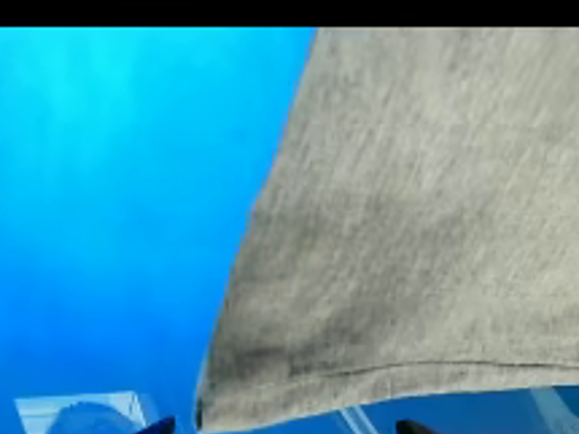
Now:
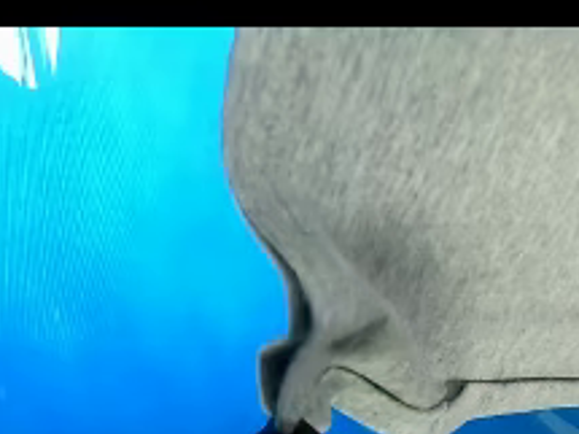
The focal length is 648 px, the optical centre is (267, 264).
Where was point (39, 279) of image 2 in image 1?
out of view
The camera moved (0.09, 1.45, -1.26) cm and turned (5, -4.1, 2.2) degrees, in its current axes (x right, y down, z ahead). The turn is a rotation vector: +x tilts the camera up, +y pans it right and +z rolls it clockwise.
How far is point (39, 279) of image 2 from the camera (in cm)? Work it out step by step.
Same point in image 1: out of view, so can't triangulate
Estimated depth ≈ 17.1 cm
